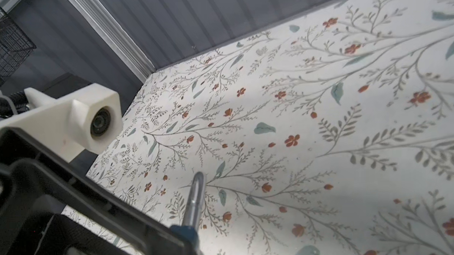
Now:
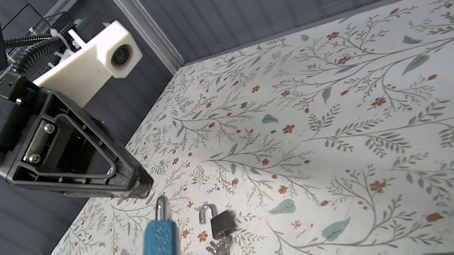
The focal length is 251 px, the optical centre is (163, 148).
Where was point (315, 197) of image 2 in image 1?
[353, 243]
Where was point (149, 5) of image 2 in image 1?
[110, 4]
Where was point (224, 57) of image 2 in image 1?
[199, 59]
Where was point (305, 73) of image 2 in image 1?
[302, 68]
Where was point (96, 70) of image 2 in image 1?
moved
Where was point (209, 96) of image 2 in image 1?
[185, 104]
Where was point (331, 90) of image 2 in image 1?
[343, 87]
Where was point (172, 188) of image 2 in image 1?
hidden
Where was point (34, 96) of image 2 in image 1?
moved
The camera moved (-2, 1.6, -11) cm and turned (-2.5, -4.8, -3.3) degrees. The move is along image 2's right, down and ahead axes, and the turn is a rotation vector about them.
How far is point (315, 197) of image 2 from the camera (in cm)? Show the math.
Same point in image 1: (353, 243)
Lens distortion: small, but non-square pixels can throw off triangulation
Depth by eye ≈ 29.4 cm
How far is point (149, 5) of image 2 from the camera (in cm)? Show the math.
Same point in image 1: (110, 4)
Lens distortion: small, but non-square pixels can throw off triangulation
Depth by eye ≈ 77.9 cm
